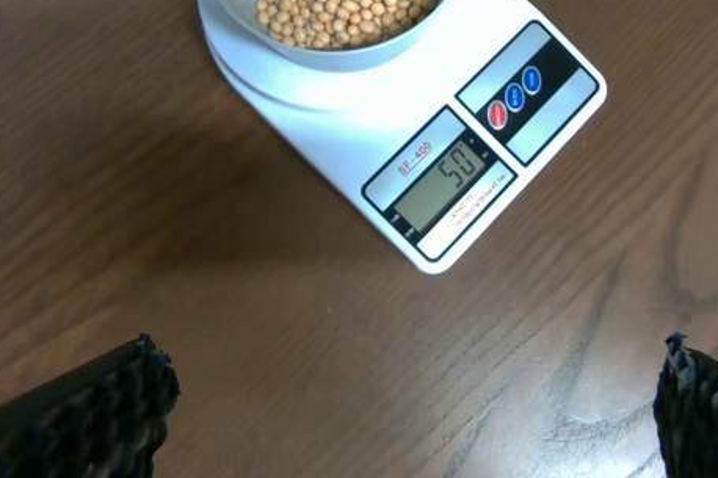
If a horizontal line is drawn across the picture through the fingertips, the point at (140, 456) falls below it.
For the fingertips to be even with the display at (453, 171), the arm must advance 180 mm.
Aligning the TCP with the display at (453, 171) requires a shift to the right.
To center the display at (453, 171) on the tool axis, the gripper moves 18 mm to the right and 36 mm down.
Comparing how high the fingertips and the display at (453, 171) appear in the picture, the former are lower.
